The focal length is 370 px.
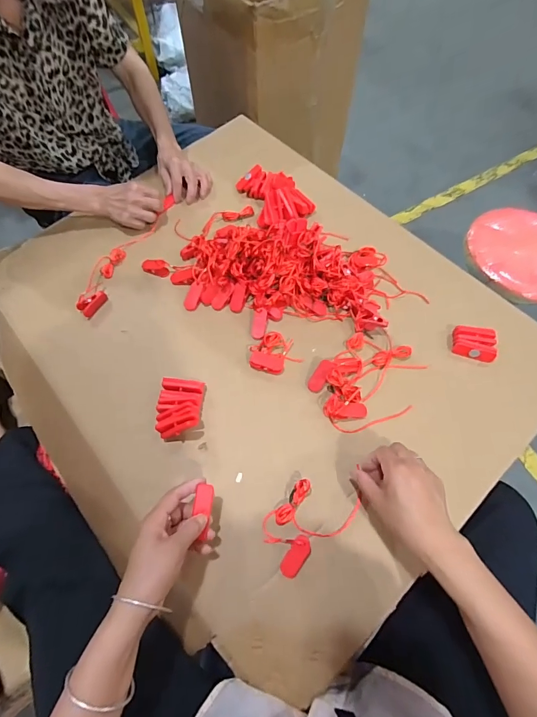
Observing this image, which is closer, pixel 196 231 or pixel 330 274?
pixel 330 274

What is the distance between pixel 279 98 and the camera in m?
0.876

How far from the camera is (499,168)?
1388 millimetres

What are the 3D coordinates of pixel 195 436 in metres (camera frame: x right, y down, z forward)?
(-0.104, 0.109, 0.525)

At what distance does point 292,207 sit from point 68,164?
0.496 m

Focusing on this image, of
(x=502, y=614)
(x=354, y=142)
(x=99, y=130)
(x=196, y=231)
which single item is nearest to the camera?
(x=502, y=614)

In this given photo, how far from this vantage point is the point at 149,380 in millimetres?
554

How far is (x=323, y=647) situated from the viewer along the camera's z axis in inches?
17.26

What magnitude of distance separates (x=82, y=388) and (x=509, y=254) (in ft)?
2.994

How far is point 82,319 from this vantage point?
0.600 m

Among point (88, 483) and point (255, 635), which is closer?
point (255, 635)

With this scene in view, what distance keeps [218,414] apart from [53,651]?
1.193 ft

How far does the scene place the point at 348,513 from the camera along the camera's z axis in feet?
1.583

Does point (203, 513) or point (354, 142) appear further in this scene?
point (354, 142)

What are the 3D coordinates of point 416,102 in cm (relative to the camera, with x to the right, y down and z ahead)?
(66.4, -115.0, 164.8)

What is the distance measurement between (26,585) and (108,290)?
1.414 ft

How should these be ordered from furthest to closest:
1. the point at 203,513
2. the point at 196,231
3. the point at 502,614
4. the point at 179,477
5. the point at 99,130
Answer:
the point at 99,130
the point at 196,231
the point at 179,477
the point at 203,513
the point at 502,614

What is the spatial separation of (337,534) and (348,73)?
3.495 feet

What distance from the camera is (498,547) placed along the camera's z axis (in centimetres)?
48.7

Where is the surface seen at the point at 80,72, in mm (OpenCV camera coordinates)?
(-382, -582, 736)

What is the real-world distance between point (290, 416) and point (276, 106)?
775 millimetres

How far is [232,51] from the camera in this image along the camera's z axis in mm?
799

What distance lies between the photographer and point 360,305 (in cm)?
57.5
